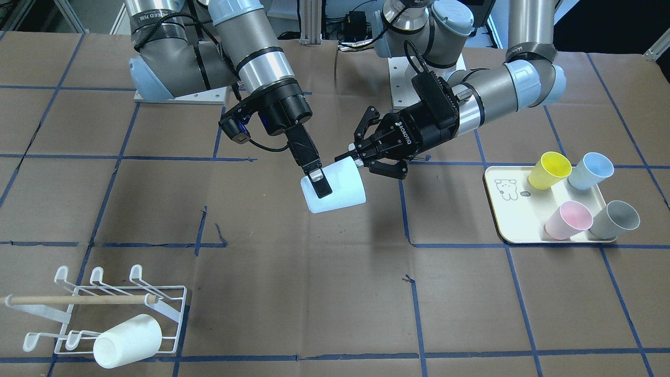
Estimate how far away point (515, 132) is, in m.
1.051
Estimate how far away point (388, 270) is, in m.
0.835
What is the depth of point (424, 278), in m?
0.831
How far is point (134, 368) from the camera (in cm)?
70.6
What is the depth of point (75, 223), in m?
0.857
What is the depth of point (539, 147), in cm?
103.3
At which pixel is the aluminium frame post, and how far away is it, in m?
(310, 10), 1.085 m
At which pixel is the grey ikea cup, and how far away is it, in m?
(613, 221), 0.855 m
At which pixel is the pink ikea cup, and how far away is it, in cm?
(571, 218), 88.0 cm
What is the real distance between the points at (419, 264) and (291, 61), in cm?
73.8
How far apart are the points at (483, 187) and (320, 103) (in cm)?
51.7
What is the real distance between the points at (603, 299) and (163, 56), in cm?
102.3
